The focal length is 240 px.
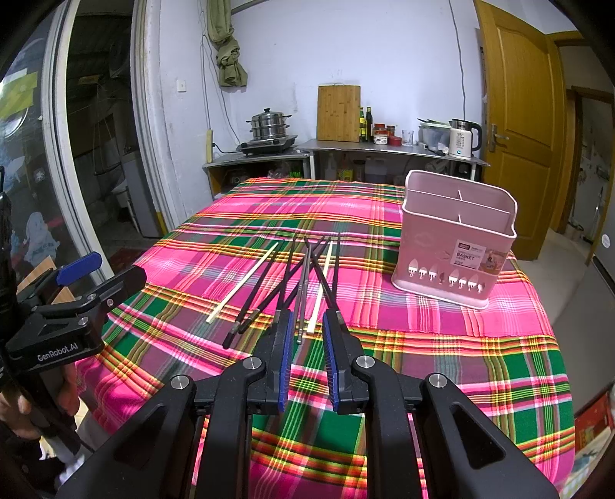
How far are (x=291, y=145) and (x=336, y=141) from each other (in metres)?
0.333

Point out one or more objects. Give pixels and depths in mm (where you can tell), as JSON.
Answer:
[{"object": "wooden door", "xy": [518, 126]}, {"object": "plaid tablecloth", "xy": [442, 345], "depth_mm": 214}, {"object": "counter", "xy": [392, 147], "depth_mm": 1284}, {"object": "pink utensil basket", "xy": [453, 238], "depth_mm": 227}]

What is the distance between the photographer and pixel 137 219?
6.229 ft

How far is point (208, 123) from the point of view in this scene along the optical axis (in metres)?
1.335

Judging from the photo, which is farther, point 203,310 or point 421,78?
point 421,78

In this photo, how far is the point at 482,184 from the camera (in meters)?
0.248

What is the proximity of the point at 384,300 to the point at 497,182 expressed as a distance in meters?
1.546

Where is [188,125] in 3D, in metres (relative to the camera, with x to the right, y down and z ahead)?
(-0.740, -0.835, 1.187)

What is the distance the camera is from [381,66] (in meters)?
1.211

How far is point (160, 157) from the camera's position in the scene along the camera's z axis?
111.7 centimetres

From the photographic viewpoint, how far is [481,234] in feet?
0.674

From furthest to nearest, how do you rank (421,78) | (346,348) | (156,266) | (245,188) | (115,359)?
(421,78), (245,188), (156,266), (115,359), (346,348)

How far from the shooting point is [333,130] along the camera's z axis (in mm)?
1528

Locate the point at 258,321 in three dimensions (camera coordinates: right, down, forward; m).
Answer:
(-0.057, 0.076, 0.274)

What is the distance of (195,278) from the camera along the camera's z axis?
35.2cm

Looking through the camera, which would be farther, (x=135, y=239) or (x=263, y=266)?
(x=135, y=239)

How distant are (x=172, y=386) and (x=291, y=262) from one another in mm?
310

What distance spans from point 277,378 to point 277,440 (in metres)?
0.140
